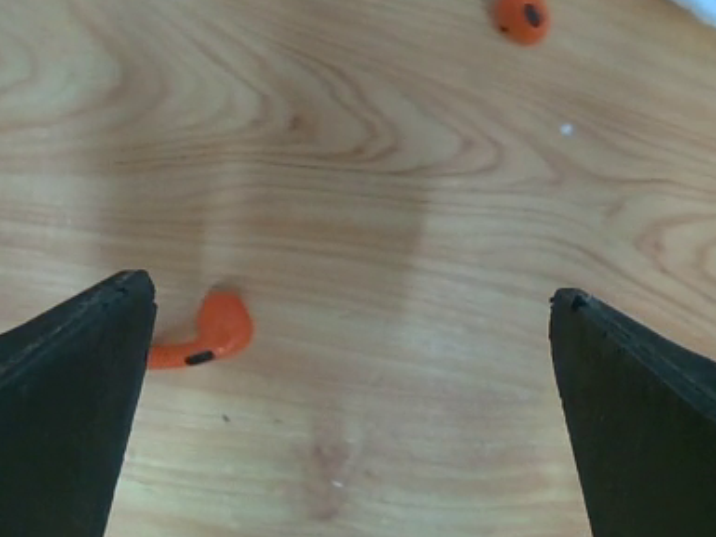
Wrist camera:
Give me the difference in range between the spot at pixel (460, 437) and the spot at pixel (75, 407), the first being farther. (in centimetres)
10.5
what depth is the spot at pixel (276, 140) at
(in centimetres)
18.8
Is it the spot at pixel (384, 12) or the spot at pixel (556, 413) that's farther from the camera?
spot at pixel (556, 413)
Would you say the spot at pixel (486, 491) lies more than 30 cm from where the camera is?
no
